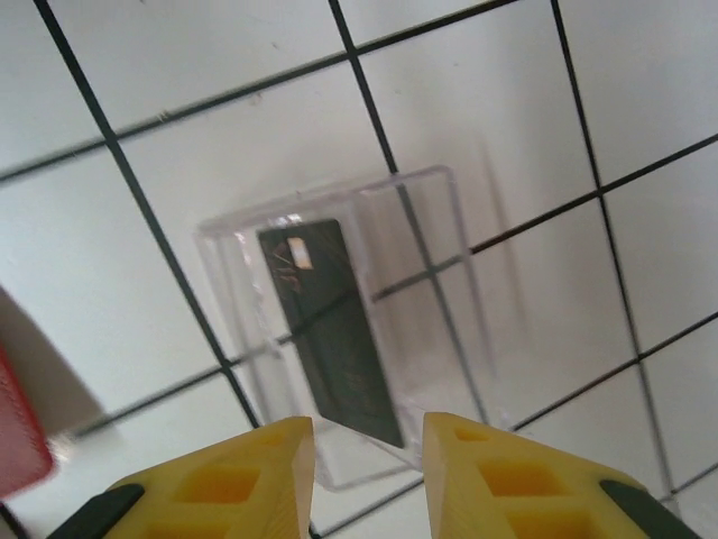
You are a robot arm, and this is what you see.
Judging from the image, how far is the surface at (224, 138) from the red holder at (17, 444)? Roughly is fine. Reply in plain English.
About 14 centimetres.

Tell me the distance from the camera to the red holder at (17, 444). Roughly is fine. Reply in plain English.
Around 16 centimetres.

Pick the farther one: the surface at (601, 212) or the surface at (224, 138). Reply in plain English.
Looks like the surface at (601, 212).

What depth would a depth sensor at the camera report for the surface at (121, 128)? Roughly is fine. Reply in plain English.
Somewhere near 16 centimetres.

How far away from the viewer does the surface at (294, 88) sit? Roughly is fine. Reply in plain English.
Around 18 centimetres.

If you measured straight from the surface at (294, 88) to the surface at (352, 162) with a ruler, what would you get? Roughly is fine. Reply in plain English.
Around 4 centimetres, point to point.

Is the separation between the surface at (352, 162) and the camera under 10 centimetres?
No.

